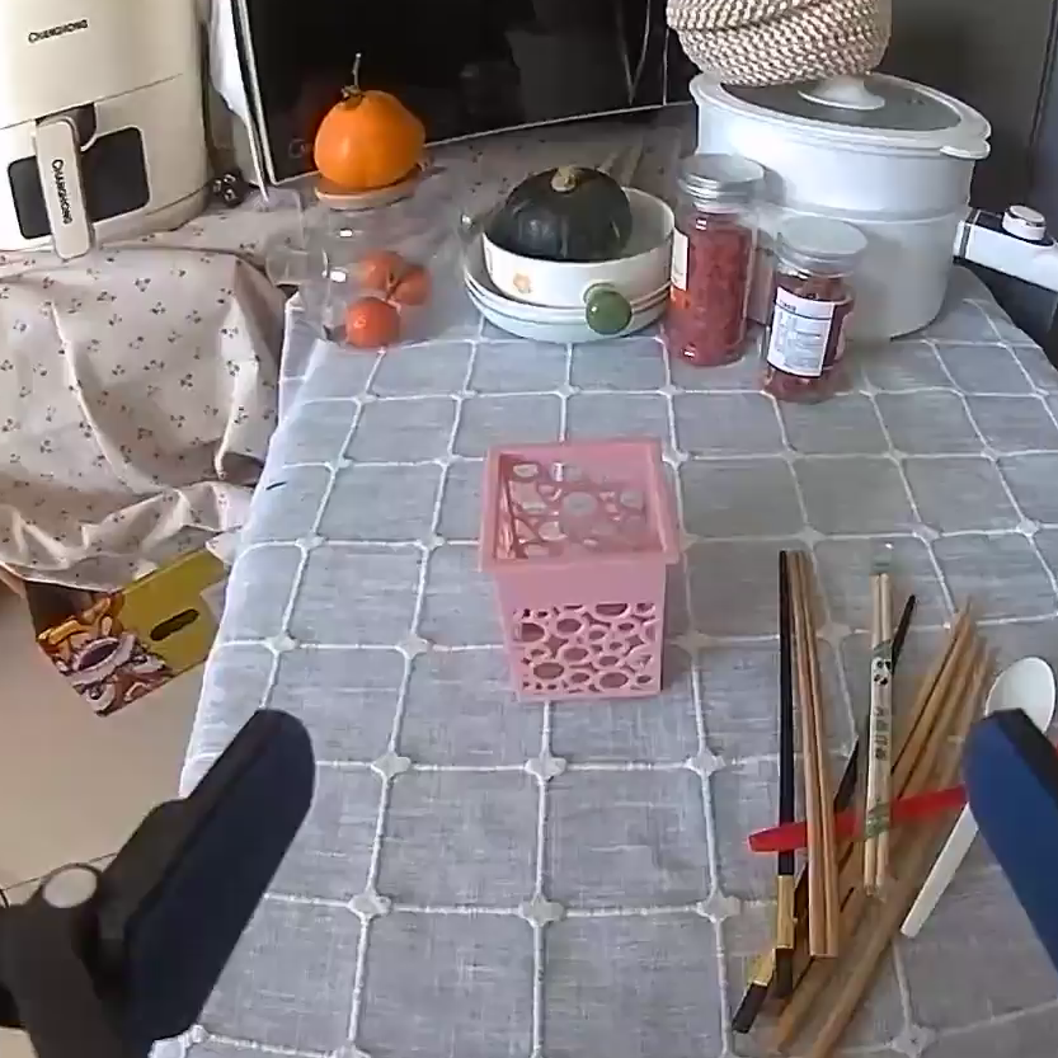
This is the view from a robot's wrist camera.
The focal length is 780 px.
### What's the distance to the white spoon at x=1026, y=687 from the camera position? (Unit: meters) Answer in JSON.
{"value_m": 0.343}

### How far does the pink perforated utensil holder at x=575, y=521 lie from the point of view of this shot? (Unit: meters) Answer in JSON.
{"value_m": 0.369}

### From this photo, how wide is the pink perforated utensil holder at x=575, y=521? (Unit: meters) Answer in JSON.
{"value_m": 0.071}

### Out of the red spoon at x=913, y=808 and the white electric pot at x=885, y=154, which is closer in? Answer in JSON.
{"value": "red spoon"}

